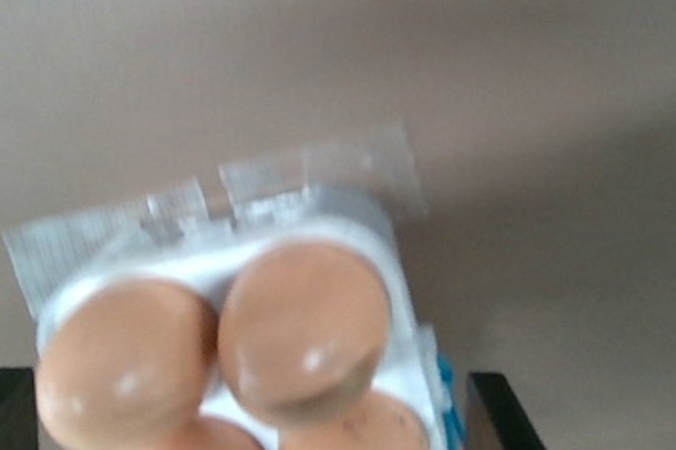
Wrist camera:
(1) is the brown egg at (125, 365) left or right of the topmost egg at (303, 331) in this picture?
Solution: Left
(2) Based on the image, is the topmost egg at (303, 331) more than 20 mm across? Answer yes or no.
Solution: Yes
